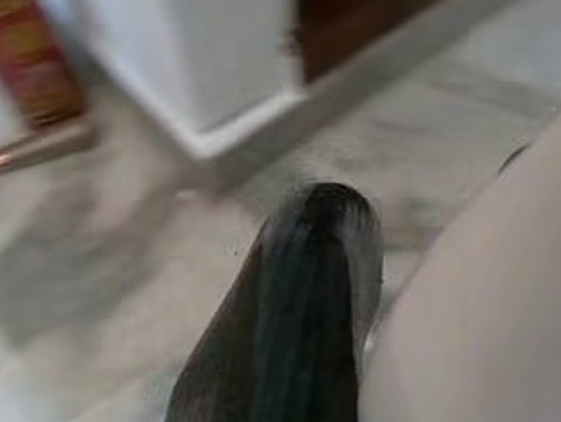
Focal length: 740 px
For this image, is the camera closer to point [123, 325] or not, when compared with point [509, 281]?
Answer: no
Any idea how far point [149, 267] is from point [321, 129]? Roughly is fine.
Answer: roughly 280 mm
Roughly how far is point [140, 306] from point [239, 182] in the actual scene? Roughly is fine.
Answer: roughly 194 mm
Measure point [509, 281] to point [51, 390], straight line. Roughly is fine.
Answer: roughly 826 mm
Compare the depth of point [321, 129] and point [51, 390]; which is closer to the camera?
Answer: point [51, 390]
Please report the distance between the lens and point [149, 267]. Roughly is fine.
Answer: roughly 887 mm
